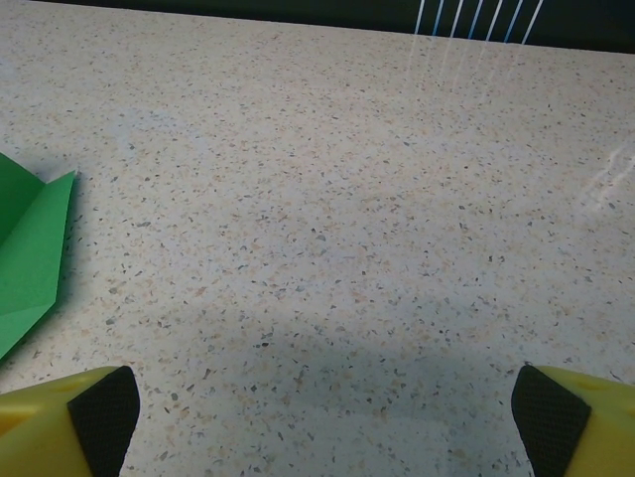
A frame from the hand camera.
gap fingertips the green paper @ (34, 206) - 0.216 metres
